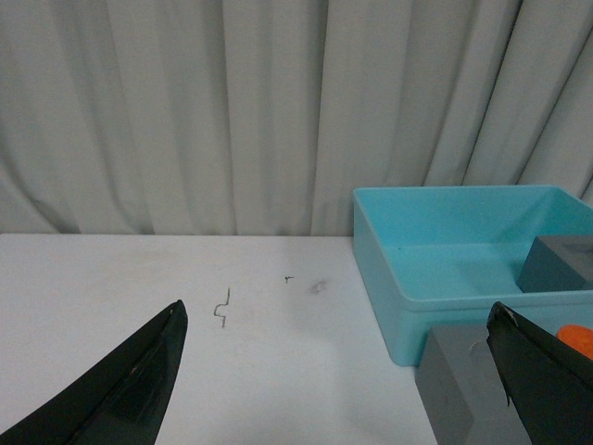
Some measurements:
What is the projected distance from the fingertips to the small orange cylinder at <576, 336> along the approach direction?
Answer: 15.5 centimeters.
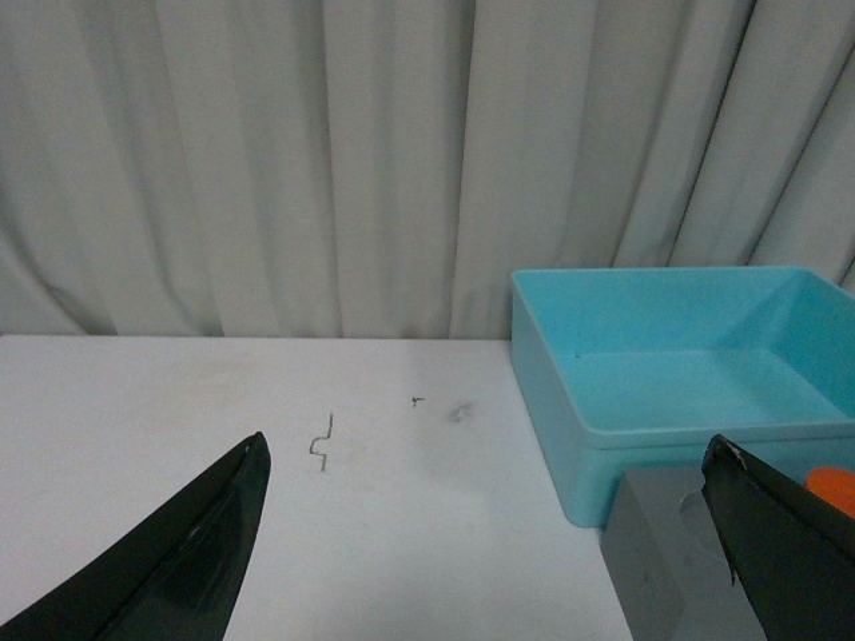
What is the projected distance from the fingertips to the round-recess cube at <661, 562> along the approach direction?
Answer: 10.5 centimeters.
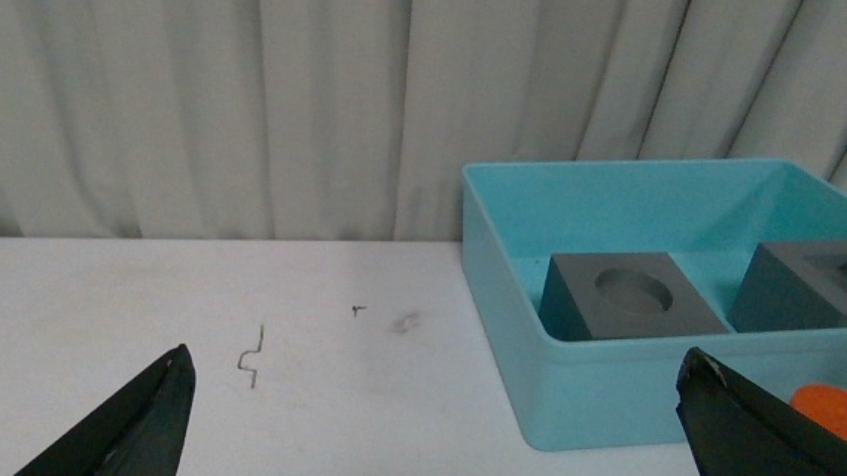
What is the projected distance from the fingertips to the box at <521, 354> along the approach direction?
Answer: 21.4 centimeters.
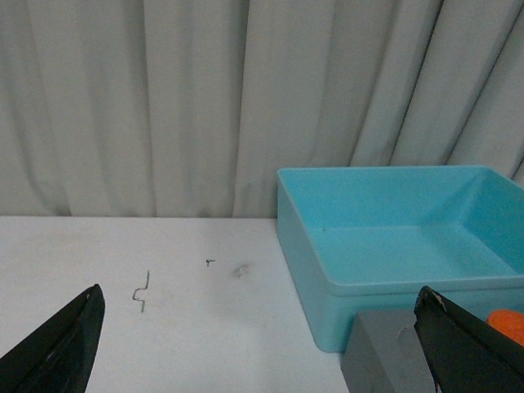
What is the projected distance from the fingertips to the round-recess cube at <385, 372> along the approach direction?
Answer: 10.7 centimeters.
